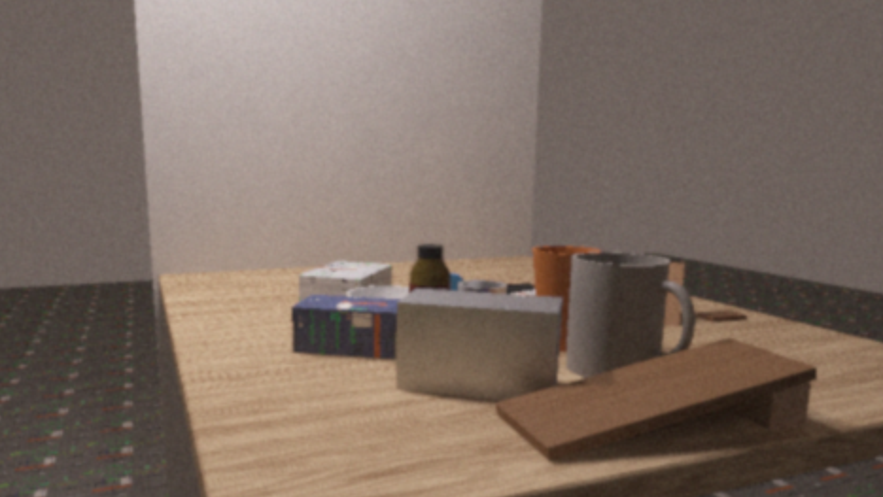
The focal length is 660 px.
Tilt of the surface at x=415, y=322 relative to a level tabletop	90°
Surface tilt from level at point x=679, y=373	10°
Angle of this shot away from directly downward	83°
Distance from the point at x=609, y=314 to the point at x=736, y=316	13.8 inches
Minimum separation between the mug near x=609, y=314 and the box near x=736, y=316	9.0 inches
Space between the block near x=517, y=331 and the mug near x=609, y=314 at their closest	1.2 inches
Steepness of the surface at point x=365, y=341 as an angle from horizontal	90°
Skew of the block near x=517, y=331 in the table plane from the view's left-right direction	13°
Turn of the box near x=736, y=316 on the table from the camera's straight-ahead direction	71°
